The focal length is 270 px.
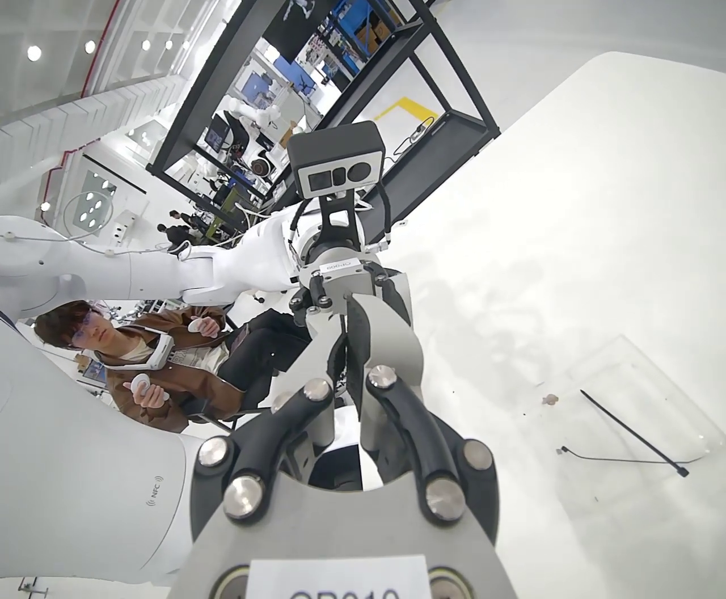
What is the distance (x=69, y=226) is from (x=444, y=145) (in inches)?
220.57

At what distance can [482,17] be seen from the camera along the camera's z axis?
202.4 centimetres

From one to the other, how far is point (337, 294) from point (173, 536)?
42.1 cm

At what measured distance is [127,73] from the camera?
3569 millimetres

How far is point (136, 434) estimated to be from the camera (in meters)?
0.387

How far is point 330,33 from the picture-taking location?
3.085 meters

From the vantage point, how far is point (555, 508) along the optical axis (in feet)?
0.661

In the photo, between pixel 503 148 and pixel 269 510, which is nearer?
pixel 269 510

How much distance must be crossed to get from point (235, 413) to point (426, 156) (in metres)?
1.211

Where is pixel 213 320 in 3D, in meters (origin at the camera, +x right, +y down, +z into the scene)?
(-0.599, 0.102, 1.171)

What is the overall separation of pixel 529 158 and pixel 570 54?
1572 millimetres

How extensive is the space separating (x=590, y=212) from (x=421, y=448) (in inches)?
14.04

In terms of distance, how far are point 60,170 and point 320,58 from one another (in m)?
3.752

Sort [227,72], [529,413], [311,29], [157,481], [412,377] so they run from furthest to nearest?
[311,29], [227,72], [157,481], [529,413], [412,377]

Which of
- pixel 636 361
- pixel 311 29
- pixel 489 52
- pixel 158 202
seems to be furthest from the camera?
pixel 158 202

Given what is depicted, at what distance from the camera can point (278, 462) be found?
2.60 inches

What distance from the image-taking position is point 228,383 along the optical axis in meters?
1.033

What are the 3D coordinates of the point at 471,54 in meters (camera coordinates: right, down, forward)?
(0.901, -1.826, 1.888)

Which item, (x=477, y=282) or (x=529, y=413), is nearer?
(x=529, y=413)

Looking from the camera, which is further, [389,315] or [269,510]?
[389,315]

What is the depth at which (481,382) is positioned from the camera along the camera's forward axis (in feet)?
0.966

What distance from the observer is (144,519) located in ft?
1.103

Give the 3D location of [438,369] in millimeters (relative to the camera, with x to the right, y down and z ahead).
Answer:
(107, 92, 339)
